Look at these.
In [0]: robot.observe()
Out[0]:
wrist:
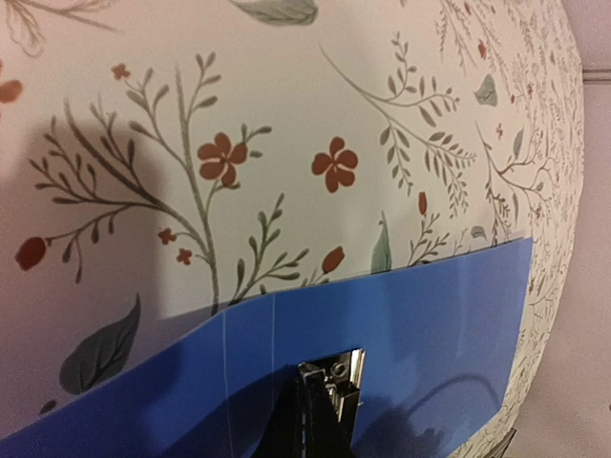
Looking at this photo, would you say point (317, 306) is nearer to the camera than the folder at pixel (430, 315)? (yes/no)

yes

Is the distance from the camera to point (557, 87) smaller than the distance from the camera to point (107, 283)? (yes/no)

no

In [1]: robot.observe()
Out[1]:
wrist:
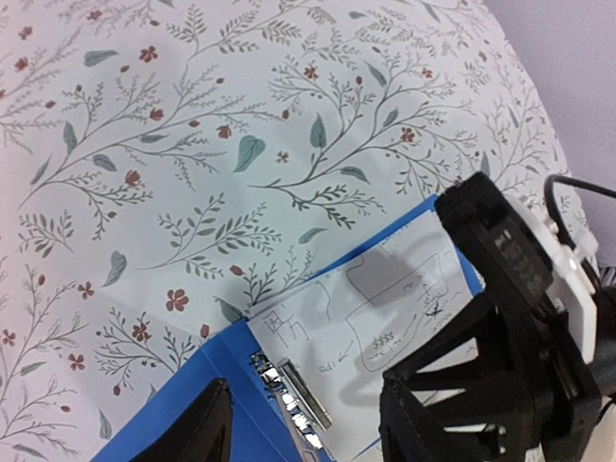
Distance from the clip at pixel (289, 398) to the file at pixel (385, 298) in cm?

about 11.0 cm

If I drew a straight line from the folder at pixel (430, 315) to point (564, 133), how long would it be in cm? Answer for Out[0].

about 33.6 cm

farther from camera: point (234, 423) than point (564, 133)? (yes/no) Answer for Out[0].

no

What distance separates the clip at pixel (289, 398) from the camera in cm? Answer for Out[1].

about 21.7 cm

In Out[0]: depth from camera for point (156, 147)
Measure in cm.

about 6.7 cm

